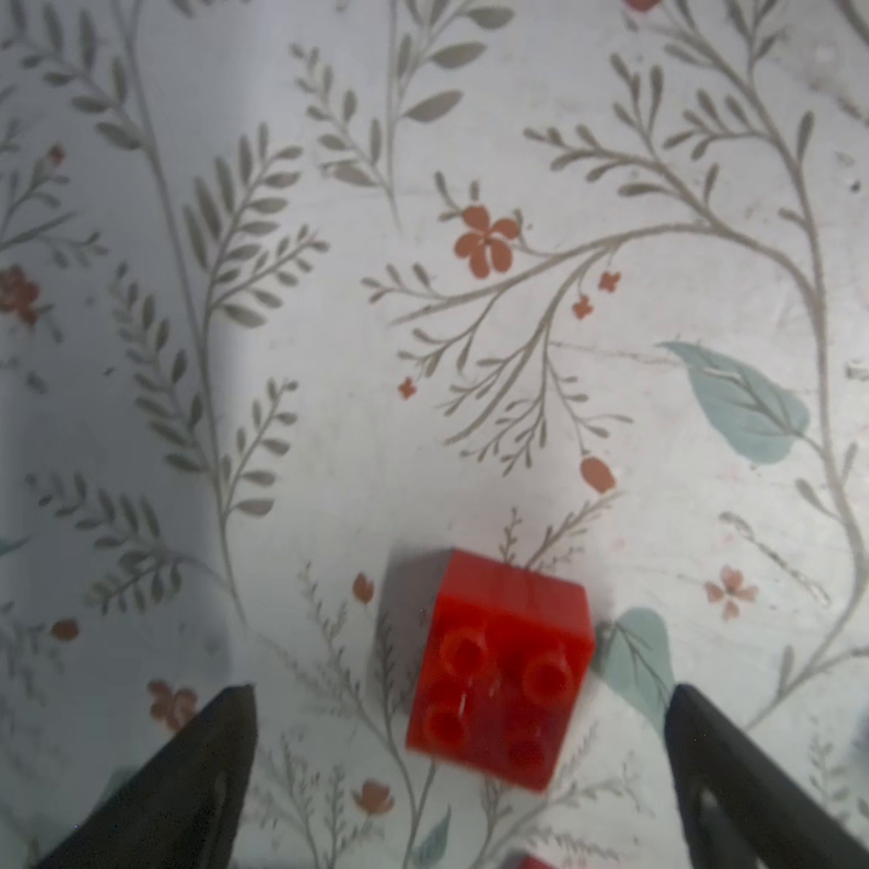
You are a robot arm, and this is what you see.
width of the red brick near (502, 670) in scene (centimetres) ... 3.1
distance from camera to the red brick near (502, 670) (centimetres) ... 9.6
